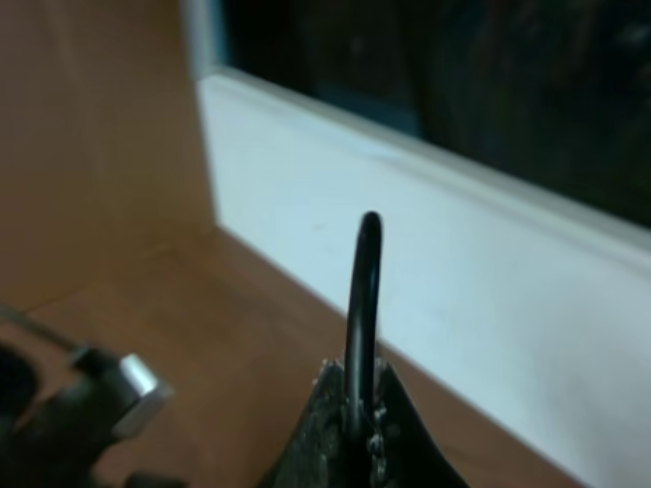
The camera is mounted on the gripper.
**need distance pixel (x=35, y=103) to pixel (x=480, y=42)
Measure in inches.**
Approximately 27.0 inches.

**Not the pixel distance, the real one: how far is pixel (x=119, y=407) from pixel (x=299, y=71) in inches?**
Approximately 24.3 inches.

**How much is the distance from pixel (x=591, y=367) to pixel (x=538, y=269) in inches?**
Approximately 5.6 inches.

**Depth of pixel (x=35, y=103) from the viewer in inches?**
Approximately 29.4 inches.

